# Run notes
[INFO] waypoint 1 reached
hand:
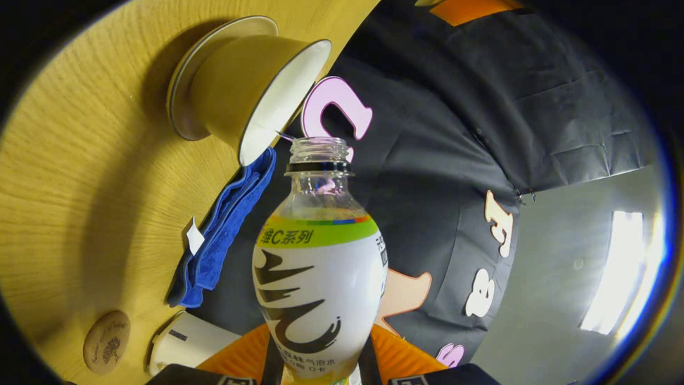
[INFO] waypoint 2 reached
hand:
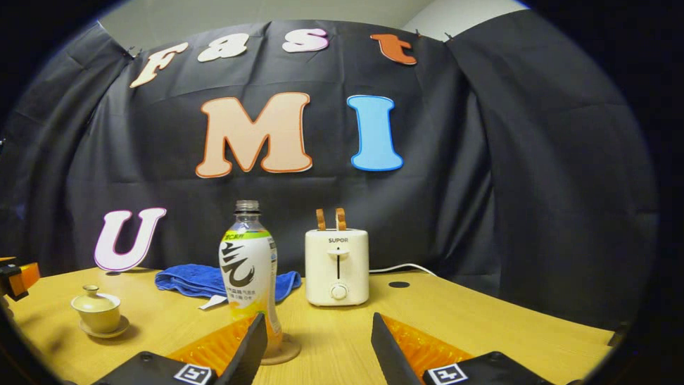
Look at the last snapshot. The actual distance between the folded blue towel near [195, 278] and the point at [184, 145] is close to 54.4cm.
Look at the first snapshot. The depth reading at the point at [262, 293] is 8.5cm.
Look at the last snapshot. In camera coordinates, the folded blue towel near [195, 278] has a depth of 43.8cm.
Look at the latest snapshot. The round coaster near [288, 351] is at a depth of 22.2cm.
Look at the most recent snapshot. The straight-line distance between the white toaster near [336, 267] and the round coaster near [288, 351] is 21.6cm.
